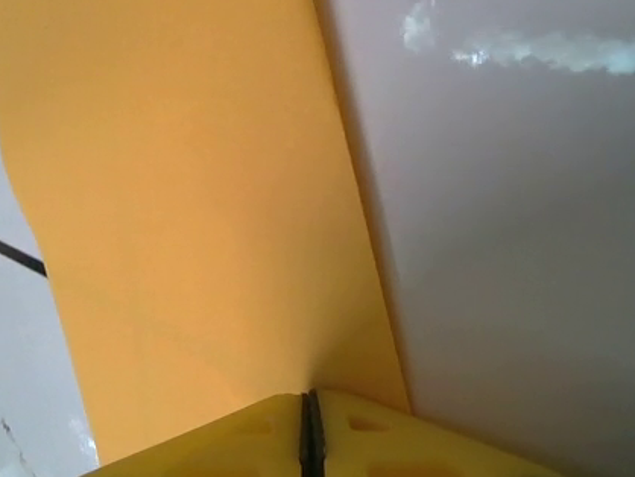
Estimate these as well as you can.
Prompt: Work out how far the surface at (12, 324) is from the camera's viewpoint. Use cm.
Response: Close to 16 cm.

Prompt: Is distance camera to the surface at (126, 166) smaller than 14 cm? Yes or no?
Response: Yes

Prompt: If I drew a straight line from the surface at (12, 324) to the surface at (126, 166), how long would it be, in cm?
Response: Straight line: 8 cm.

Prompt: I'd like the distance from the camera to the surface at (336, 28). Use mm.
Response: Looks like 74 mm.

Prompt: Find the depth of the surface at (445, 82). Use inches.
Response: It's 3 in away.

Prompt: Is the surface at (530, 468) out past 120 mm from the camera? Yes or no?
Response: No

